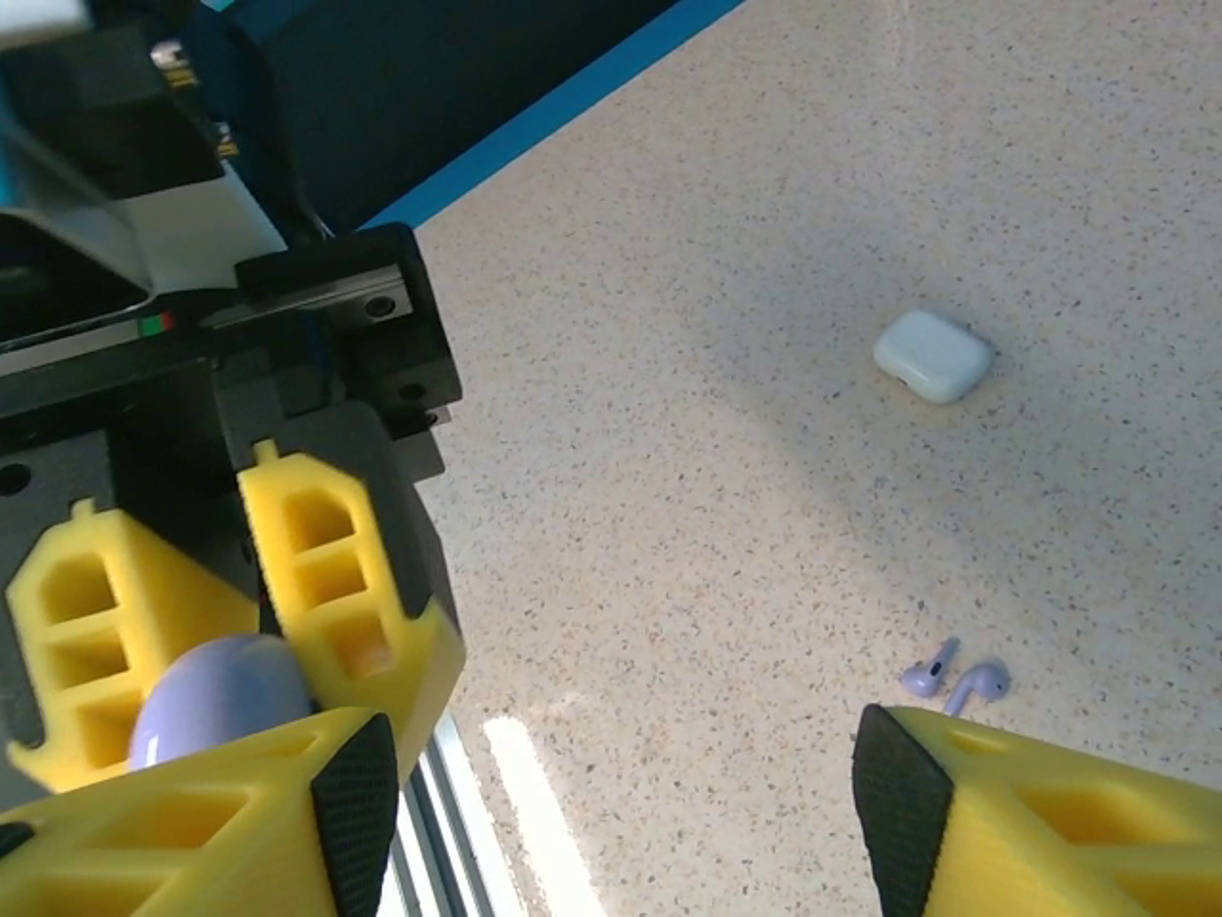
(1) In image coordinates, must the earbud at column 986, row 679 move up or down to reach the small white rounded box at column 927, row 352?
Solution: up
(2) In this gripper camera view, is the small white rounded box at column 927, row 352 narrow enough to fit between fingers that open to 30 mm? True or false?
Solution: false
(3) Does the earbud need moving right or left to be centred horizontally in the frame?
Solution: left
